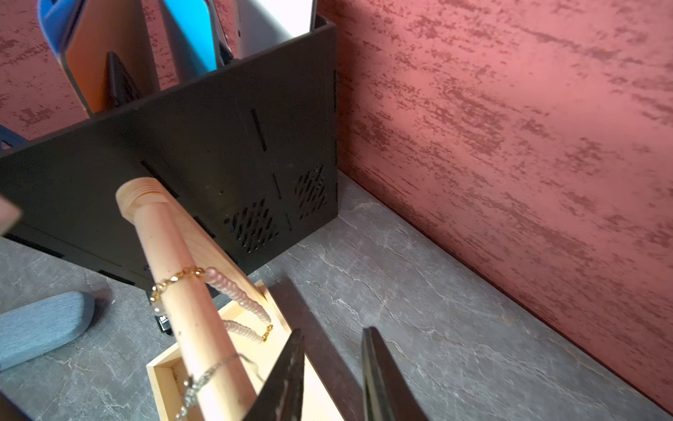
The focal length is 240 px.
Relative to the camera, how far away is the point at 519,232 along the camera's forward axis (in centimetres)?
28.4

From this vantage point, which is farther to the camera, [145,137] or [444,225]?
[444,225]

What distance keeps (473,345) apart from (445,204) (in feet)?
0.569

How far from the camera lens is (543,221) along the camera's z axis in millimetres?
255

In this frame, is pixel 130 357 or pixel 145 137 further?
pixel 130 357

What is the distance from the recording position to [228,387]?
9.0cm

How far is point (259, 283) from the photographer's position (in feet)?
1.075

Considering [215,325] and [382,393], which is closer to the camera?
[382,393]

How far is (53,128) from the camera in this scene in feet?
1.404

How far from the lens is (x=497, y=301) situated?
0.342 metres

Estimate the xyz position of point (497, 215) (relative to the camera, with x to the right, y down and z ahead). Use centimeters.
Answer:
(19.3, 0.6, 29.1)

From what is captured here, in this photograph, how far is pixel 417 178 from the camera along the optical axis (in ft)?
1.146

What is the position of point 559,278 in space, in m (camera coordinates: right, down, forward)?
(0.257, 0.073, 0.283)

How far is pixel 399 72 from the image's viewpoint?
0.880 ft

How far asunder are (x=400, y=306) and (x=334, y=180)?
0.189 m

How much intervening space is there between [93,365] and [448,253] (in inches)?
20.62

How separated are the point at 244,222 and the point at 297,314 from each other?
146mm

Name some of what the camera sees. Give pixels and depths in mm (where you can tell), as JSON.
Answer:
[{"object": "red back wall", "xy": [513, 145], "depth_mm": 229}, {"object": "black mesh file rack", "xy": [216, 163]}, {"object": "necklace", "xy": [197, 382]}, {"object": "grey-blue case", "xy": [35, 327]}]
